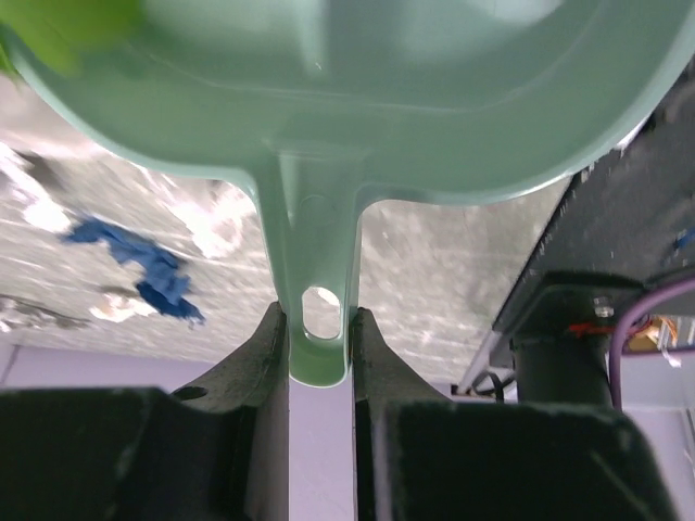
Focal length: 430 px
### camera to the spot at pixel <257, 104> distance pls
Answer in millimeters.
112 mm.

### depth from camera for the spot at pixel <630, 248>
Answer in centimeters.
Looks like 21.5 cm.

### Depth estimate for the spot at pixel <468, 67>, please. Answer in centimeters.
About 10.8 cm.

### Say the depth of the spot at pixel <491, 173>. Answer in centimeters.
I'd estimate 9.7 cm.

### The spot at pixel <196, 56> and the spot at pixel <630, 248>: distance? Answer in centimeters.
Estimated: 21.7 cm.

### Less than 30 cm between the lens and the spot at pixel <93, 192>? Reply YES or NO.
YES

